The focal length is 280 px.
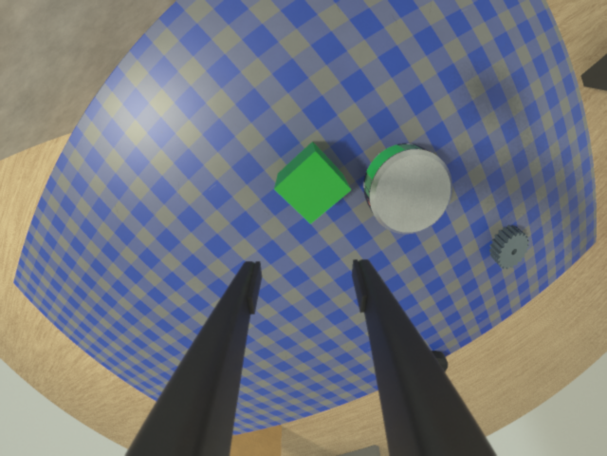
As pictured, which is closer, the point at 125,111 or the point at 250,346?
the point at 125,111

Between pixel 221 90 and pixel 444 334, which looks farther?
pixel 444 334

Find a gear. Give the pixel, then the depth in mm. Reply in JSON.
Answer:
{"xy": [508, 246], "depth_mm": 289}

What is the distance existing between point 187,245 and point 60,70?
0.579 m

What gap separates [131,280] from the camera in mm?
330

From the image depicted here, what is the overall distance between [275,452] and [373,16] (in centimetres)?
227.2

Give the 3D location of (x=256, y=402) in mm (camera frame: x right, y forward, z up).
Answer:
(-91, 473, -339)

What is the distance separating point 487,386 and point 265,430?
181.4 cm

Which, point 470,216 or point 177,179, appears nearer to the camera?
point 177,179

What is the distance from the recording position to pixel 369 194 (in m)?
0.249

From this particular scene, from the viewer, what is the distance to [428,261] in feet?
1.057

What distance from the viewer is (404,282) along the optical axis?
1.102 feet

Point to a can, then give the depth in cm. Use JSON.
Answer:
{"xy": [407, 188], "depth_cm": 24.1}

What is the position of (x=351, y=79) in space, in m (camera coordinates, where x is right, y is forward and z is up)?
(0.043, 0.228, 0.134)

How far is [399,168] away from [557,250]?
0.349 m

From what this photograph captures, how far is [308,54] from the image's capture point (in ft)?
0.714

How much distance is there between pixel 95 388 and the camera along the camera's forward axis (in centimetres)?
171.6

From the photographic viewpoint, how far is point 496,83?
222 mm

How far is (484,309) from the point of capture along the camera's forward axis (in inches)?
14.56

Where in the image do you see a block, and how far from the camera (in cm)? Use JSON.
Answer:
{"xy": [311, 183], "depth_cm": 22.8}
